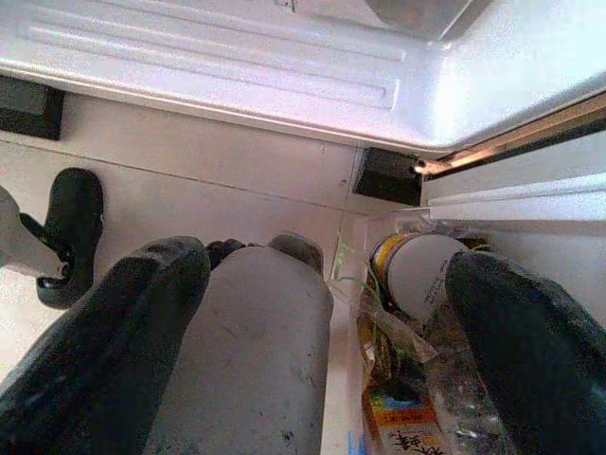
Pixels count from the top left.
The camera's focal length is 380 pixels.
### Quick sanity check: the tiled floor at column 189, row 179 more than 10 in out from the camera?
Yep.

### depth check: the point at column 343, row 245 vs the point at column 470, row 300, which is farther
The point at column 343, row 245.

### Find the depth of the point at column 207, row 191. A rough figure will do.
About 22 in.

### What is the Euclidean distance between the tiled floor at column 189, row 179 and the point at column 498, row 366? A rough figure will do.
About 21 in.

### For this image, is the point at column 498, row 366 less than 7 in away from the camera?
Yep.

